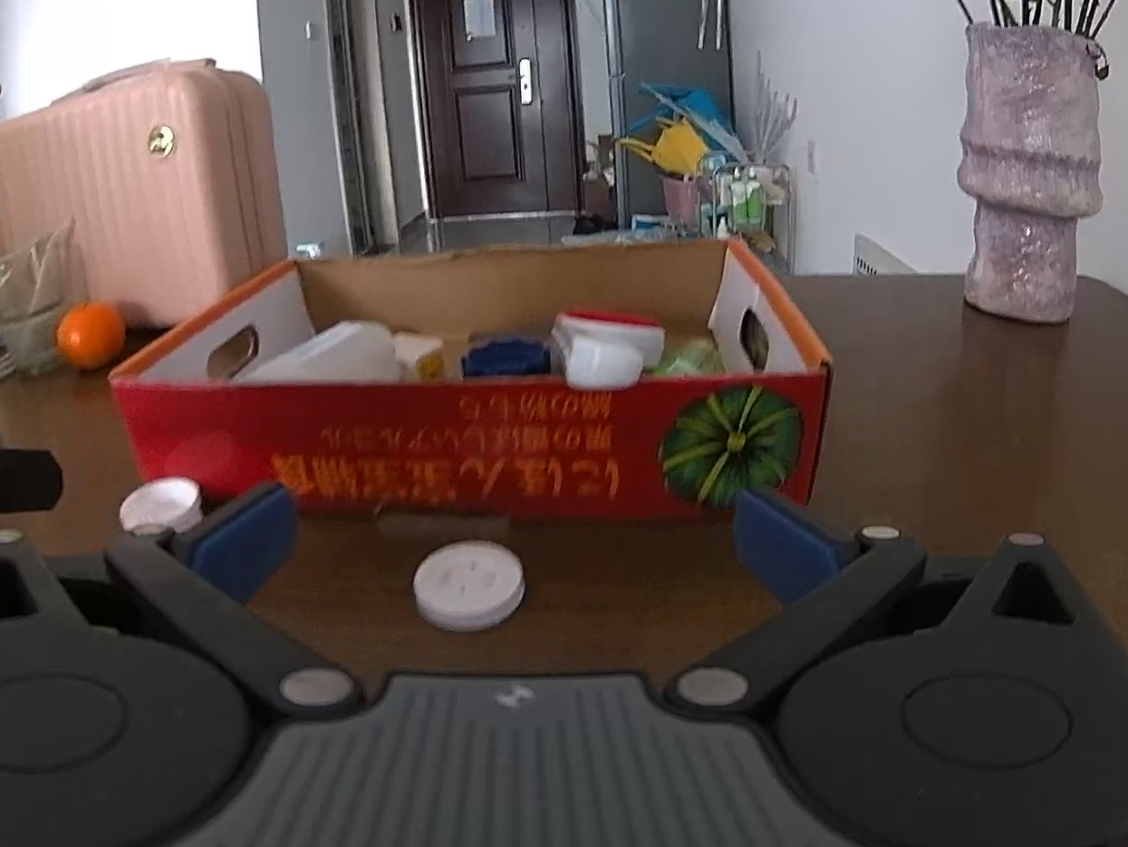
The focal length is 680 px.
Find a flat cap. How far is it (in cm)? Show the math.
Location: (467, 585)
Edges: (413, 594), (525, 578)
Apparent size = √((525 - 413)² + (594 - 578)²) = 113 px
Physical size ≈ 4.2 cm
Depth = focal length · physical size / apparent size = 680 · 4.2 / 113 = 25.3 cm
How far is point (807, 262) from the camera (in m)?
1.83
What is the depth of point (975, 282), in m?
0.48
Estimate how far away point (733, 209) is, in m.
1.86
